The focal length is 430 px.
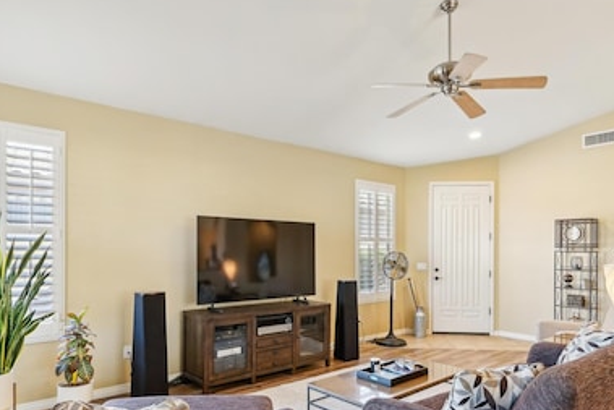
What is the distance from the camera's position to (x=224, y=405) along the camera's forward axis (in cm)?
199

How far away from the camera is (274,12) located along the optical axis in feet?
9.68

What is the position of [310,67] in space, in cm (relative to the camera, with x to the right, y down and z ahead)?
(3, -111, 366)

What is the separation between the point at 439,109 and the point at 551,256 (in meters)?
2.82

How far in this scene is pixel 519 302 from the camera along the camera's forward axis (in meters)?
6.10

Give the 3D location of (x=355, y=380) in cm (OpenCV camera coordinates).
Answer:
(35, 127, 297)

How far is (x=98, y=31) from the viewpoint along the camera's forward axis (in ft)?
9.75

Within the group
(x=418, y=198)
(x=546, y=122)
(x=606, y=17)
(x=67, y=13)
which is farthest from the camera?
(x=418, y=198)

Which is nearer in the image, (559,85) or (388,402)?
(388,402)

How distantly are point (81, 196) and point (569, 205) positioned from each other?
19.1 ft

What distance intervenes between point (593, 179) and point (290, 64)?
14.4ft

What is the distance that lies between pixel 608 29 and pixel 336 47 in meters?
2.25

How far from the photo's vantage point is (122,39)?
309cm

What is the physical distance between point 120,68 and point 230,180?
5.45 ft

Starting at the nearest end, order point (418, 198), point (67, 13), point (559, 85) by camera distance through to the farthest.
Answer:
point (67, 13), point (559, 85), point (418, 198)

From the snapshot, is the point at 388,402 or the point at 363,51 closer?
the point at 388,402

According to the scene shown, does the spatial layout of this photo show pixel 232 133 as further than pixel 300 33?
Yes

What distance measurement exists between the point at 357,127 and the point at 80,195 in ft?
9.66

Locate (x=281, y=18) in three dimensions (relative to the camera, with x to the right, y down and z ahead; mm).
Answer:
(-169, -1233, 3021)

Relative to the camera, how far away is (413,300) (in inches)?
260

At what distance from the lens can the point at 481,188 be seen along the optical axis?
6588 mm

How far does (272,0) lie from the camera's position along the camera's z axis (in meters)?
2.84

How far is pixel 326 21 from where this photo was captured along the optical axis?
310cm
